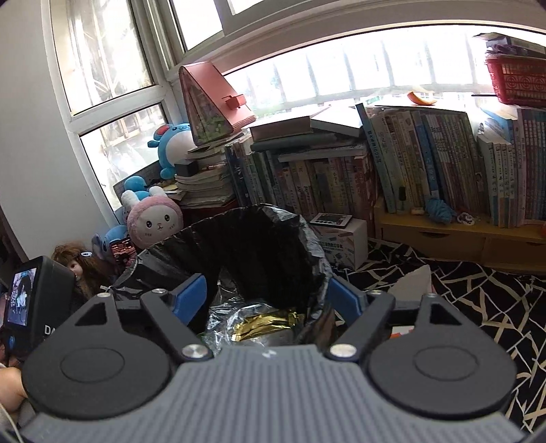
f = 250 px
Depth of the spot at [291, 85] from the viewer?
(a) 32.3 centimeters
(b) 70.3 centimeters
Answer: b
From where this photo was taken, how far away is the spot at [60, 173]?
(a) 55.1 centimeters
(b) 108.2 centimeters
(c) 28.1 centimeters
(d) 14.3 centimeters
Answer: a
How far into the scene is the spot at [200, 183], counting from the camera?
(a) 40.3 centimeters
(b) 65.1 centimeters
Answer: b
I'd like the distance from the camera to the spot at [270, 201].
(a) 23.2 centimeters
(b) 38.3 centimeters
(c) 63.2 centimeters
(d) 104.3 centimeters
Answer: c
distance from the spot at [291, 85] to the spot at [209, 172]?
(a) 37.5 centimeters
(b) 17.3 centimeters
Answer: a
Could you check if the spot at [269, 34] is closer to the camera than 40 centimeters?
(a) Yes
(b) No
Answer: b
